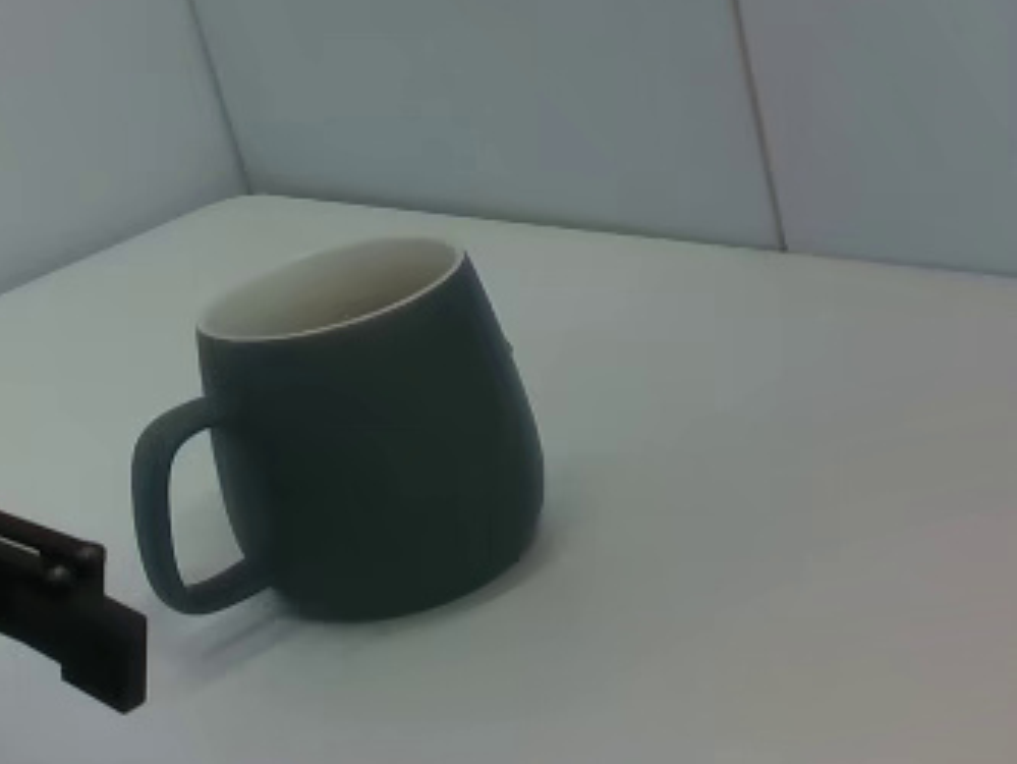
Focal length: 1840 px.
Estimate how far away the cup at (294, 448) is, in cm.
53.0
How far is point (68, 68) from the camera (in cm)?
97.6
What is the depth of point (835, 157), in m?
0.659
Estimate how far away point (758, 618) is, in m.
0.468
